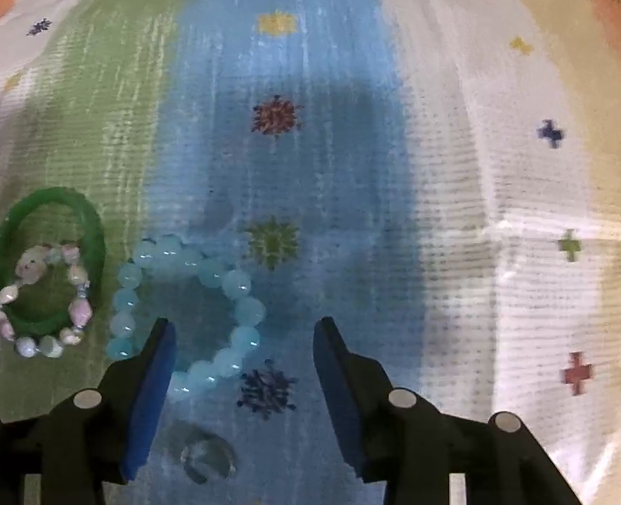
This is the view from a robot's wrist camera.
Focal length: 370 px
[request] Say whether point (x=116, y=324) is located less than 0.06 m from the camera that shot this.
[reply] Nope.
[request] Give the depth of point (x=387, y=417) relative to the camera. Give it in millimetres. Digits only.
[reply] 74
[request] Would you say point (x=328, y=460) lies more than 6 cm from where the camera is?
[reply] Yep.
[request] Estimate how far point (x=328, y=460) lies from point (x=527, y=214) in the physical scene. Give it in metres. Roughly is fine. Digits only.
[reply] 0.13
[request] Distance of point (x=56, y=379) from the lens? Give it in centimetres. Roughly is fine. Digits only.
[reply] 14
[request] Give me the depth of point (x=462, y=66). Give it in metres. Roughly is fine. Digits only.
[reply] 0.16
